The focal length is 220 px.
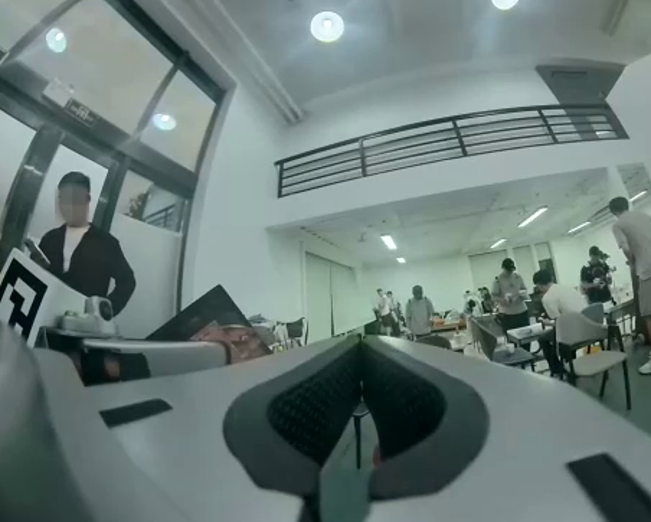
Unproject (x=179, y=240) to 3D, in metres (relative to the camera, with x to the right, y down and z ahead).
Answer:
(-2.046, -0.236, 2.819)

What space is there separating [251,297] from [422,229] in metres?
4.000

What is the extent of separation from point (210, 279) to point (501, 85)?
242.03 inches

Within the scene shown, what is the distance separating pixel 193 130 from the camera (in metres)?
2.980

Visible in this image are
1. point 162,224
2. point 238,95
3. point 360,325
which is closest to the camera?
point 162,224

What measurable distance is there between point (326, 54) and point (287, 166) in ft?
7.719

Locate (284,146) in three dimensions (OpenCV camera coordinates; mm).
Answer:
(-968, -2482, 4390)

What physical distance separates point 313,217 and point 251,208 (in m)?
1.089

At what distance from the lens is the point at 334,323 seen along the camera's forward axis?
6014 mm

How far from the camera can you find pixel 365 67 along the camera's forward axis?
3.225m

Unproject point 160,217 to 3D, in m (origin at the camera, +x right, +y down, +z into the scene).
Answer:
(-2.336, -0.537, 2.719)

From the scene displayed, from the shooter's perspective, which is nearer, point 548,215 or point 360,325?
point 548,215

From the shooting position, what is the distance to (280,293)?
4.088 m

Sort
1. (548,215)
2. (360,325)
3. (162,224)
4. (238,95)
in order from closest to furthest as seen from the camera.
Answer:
(162,224)
(238,95)
(548,215)
(360,325)

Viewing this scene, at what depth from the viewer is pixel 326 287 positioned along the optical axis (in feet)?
19.157

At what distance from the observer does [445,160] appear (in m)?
2.674

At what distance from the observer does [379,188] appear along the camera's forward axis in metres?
3.062

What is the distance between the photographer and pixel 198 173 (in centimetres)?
298.7

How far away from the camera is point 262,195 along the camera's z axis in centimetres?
388.3

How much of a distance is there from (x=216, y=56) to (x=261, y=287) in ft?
13.514

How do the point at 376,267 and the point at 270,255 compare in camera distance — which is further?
the point at 376,267

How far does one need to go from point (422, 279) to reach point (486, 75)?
676.5 centimetres

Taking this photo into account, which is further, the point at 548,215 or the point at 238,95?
the point at 548,215
